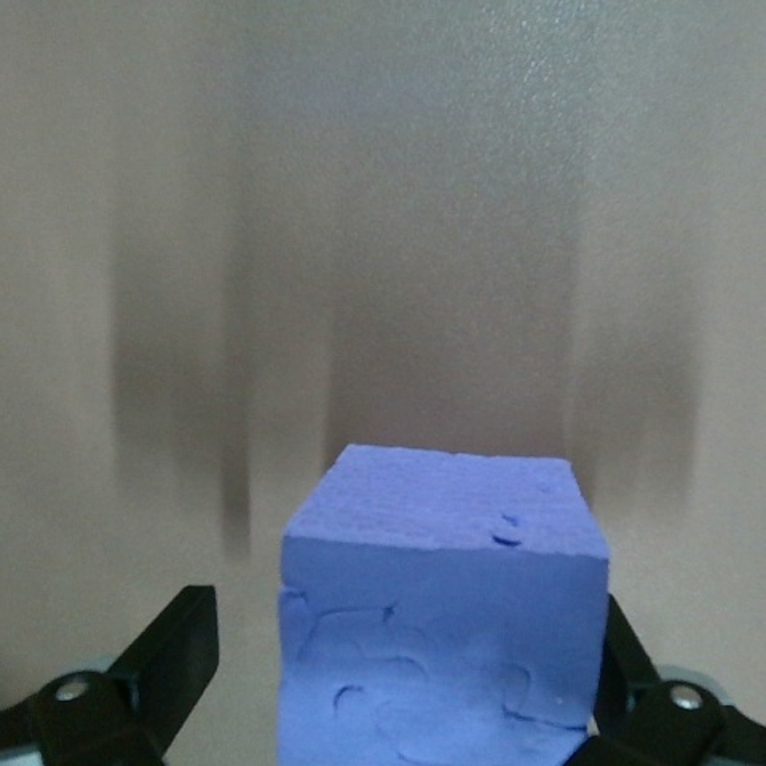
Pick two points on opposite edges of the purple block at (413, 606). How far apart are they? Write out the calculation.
Actual size: about 5.8 cm
Edges: (279, 605), (605, 609)
Size in the image = sqrt((605 - 279)^2 + (609 - 605)^2) = 326 px
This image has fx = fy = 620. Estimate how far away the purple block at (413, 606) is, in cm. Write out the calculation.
Distance = focal length * actual size / size in the image = 620 * 5.8 / 326 = 11.0 cm
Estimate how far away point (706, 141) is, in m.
0.15
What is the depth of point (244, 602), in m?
0.18
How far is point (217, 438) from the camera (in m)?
0.17
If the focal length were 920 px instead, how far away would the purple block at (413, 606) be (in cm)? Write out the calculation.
Distance = focal length * actual size / size in the image = 920 * 5.8 / 326 = 16.4 cm
